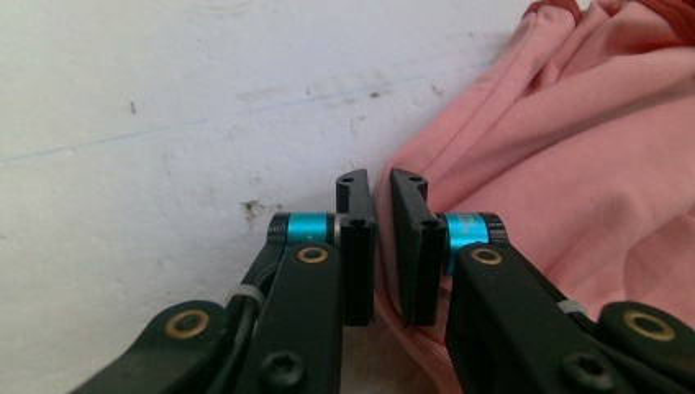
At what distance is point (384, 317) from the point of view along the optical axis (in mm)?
95

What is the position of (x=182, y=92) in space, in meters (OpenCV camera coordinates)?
(-0.063, -0.040, 0.135)

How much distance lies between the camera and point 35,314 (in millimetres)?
92

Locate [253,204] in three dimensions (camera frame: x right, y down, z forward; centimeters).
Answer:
(-3.2, 0.2, 12.0)

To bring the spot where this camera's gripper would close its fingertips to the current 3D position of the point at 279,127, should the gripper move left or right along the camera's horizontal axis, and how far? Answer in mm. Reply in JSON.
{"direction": "left", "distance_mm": 36}

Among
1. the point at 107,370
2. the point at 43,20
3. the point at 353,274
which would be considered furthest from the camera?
the point at 43,20

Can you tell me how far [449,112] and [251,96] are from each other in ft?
0.258

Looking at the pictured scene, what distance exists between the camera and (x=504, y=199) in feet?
0.386

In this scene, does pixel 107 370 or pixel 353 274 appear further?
pixel 353 274

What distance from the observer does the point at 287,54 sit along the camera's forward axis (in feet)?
0.515

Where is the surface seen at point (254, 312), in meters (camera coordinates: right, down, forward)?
(-0.017, 0.021, 0.064)

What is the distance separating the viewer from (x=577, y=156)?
0.128 m

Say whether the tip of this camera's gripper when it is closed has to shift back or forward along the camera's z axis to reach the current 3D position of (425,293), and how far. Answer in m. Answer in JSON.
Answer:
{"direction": "back", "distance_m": 0.029}

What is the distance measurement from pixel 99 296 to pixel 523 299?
10.5 centimetres

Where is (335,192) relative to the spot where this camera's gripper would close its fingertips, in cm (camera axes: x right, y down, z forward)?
(-1.4, -0.9, 1.5)

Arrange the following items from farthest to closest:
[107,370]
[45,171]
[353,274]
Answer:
[45,171], [353,274], [107,370]

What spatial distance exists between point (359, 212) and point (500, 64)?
0.119m

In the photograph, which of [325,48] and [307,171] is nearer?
[307,171]

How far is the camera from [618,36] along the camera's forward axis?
0.167m

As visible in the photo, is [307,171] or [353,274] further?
[307,171]

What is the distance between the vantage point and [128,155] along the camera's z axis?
0.118 meters

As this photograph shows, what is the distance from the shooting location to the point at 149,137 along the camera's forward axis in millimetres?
123

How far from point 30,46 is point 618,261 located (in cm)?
22.2

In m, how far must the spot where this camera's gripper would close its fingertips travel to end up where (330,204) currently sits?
0.021

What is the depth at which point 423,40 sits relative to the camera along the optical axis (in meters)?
0.185

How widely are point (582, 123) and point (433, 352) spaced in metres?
0.113

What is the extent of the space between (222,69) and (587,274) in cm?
15.1
